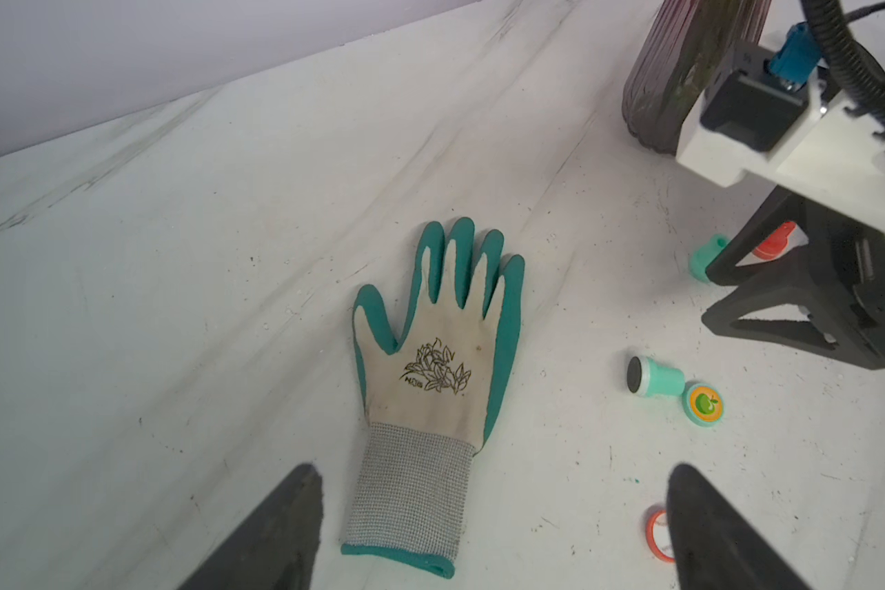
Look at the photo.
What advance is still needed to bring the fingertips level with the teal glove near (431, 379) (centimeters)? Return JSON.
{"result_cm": 18.8}

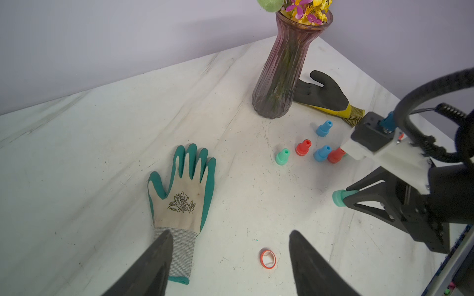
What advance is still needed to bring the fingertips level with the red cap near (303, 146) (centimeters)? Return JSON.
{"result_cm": 27.1}

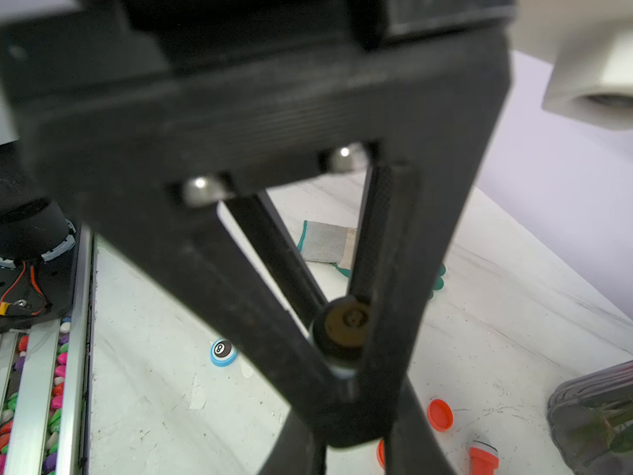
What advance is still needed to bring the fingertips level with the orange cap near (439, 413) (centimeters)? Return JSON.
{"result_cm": 12.6}

